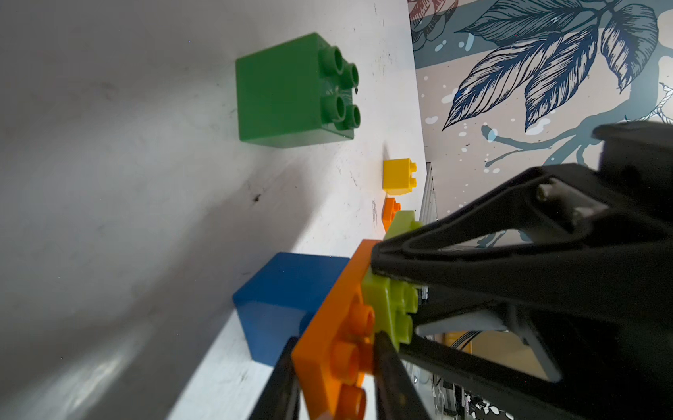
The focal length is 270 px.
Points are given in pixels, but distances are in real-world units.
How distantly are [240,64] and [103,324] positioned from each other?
0.300ft

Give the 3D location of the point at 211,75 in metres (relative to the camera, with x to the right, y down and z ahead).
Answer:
(-0.046, -0.046, 0.094)

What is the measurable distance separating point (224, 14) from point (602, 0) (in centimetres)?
62.5

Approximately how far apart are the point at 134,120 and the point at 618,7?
680mm

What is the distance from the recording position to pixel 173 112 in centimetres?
8.2

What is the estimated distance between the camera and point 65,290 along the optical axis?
62 mm

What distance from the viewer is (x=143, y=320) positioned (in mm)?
77

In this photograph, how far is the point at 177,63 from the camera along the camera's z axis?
0.08 metres

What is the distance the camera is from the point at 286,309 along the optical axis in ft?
0.32

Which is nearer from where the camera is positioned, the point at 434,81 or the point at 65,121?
the point at 65,121

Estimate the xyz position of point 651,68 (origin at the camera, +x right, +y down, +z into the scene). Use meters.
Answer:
(0.540, -0.228, 0.451)

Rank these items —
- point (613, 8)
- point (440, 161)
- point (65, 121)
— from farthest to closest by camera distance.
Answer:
1. point (440, 161)
2. point (613, 8)
3. point (65, 121)

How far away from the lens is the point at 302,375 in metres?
0.07

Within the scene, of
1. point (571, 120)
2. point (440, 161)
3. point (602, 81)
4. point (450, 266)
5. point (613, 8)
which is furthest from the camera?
point (440, 161)

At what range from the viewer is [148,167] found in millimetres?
76

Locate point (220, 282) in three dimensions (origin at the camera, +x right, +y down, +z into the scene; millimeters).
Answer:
(-43, 25, 101)

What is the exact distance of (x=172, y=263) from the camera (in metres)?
0.08

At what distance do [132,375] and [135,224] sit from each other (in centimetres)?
3.9

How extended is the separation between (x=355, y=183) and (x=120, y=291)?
0.565 feet

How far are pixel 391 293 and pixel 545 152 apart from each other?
670mm

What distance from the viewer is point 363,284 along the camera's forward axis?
98mm

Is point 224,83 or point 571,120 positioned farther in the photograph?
point 571,120

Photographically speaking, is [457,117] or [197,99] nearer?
[197,99]
